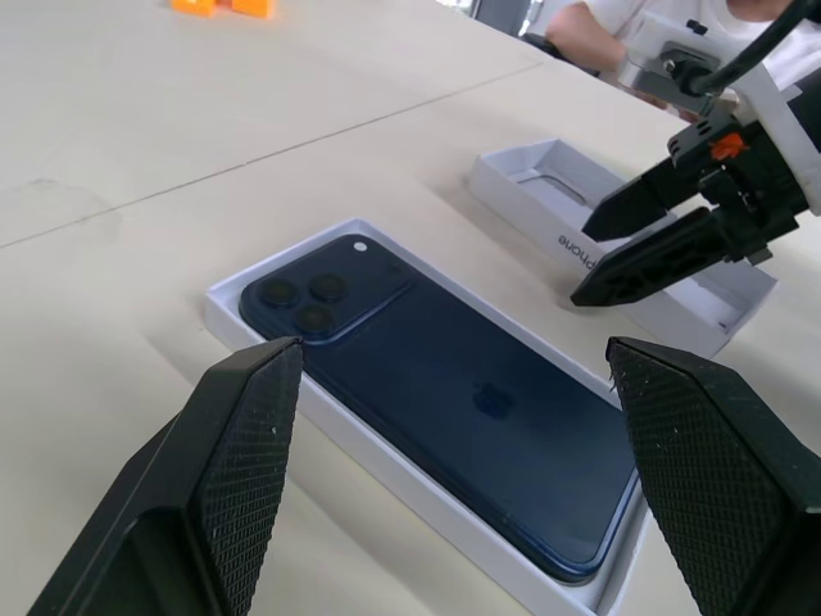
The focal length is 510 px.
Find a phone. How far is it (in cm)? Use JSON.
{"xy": [500, 426], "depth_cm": 18.2}
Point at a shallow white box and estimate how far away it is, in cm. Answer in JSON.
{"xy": [548, 597], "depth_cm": 14.8}
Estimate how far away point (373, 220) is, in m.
0.278
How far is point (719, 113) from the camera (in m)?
0.224
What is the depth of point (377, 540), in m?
0.157
